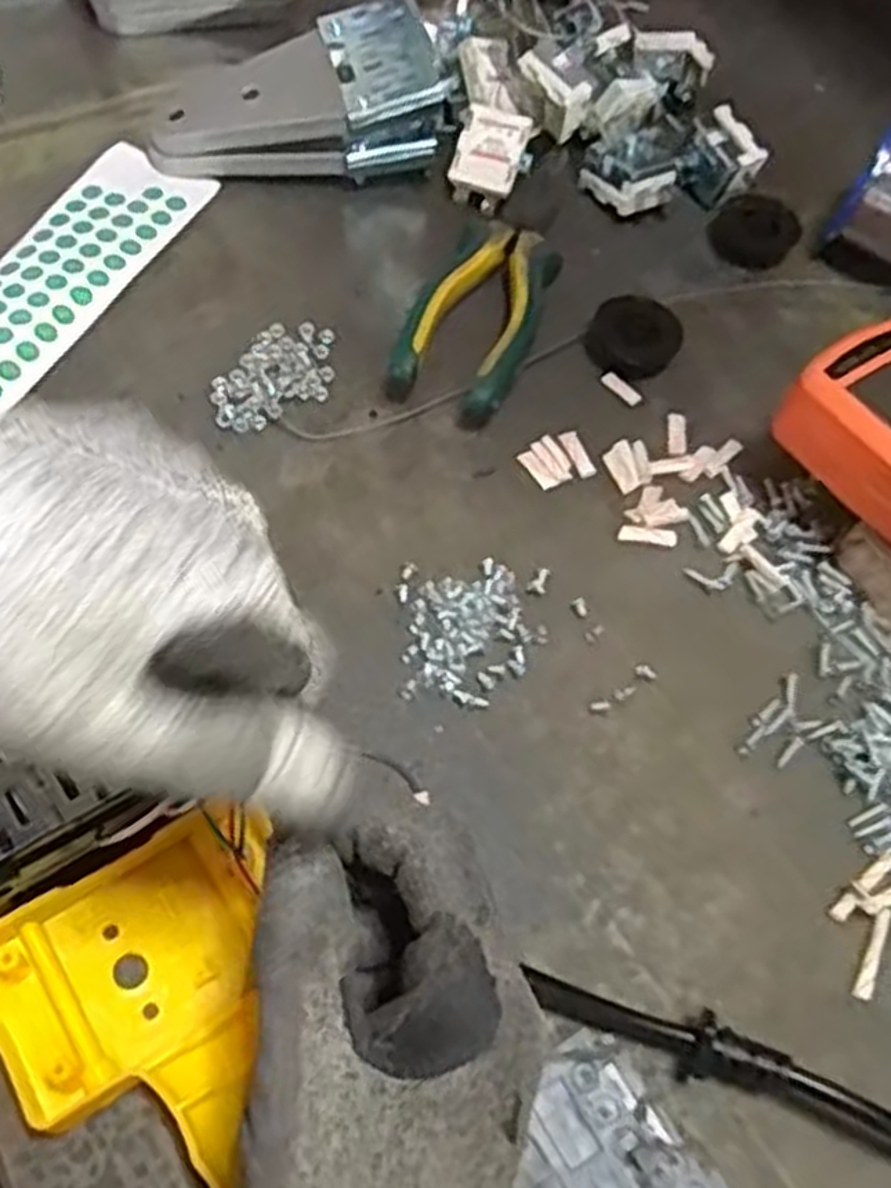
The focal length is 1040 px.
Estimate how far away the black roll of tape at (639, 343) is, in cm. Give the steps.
Opposite edges: (582, 338), (684, 338)
True size ≈ 4.5 cm
Size in the image = 684 − 582 = 102 px
Distance from the camera = focal length × true size / size in the image = 1040 × 4.5 / 102 = 45.9 cm
